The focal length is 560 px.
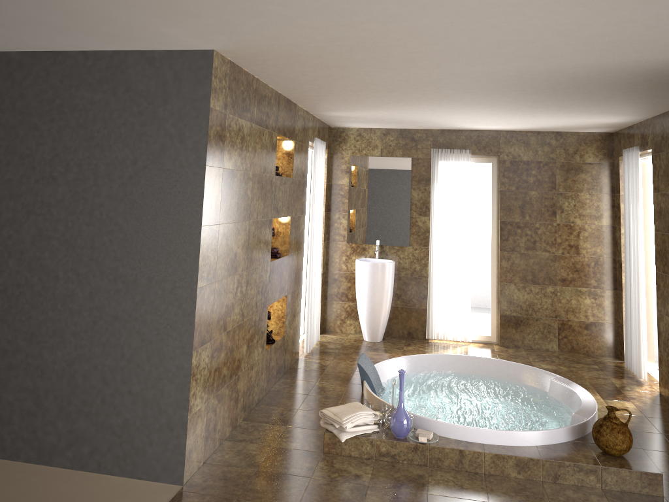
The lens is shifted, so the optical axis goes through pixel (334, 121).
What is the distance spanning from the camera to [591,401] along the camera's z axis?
4.18 meters

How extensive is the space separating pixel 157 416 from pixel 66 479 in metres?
0.59

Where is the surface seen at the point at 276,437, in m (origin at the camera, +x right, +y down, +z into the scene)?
(-0.40, 2.14, 3.82)

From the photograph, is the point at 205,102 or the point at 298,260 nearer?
the point at 205,102

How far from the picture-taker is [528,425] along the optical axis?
401cm

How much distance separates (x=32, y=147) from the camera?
3616 millimetres

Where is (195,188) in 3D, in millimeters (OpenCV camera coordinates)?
(-834, 403, 3375)

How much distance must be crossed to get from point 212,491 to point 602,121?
4.76m

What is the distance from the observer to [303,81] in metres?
4.35

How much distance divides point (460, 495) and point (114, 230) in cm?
252

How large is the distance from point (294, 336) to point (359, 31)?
3.67 metres

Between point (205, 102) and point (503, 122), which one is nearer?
point (205, 102)

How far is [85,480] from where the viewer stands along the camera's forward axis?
317 cm

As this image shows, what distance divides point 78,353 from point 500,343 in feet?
15.7

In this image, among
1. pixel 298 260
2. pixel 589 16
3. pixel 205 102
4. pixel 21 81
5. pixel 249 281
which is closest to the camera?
pixel 589 16

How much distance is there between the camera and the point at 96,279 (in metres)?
3.41

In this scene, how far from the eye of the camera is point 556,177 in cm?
662

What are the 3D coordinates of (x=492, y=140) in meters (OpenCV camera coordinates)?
(1.91, 0.24, 6.81)

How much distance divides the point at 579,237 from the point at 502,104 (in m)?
2.46

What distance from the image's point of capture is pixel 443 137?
692 centimetres

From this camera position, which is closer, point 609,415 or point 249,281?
point 609,415

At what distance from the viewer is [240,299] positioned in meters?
4.01

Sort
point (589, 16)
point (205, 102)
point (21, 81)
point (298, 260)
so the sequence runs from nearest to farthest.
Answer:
point (589, 16), point (205, 102), point (21, 81), point (298, 260)
